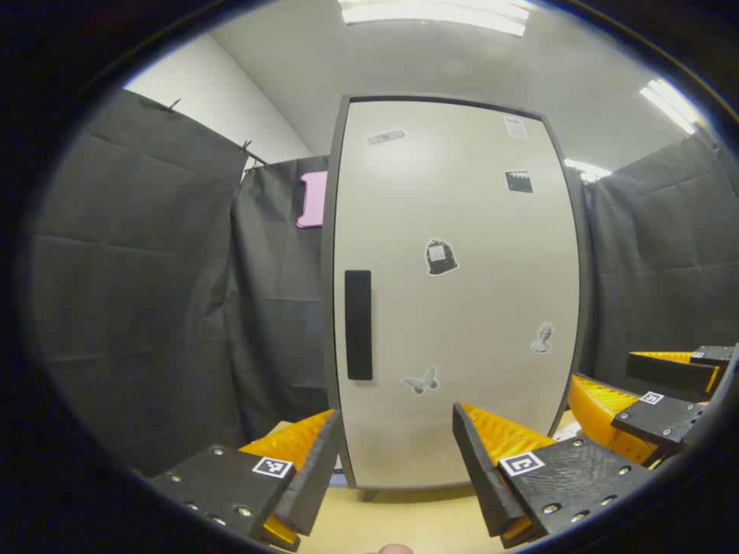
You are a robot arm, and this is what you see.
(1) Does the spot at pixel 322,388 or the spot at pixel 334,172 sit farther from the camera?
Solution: spot at pixel 322,388
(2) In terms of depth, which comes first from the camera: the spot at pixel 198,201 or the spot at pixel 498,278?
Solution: spot at pixel 498,278
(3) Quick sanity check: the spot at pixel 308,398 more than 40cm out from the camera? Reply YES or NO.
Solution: YES.
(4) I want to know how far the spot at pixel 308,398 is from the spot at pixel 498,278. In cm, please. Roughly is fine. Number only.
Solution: 95
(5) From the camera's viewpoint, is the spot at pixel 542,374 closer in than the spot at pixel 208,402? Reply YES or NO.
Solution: YES.
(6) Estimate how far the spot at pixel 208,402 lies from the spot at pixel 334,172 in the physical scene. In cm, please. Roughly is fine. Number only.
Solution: 115
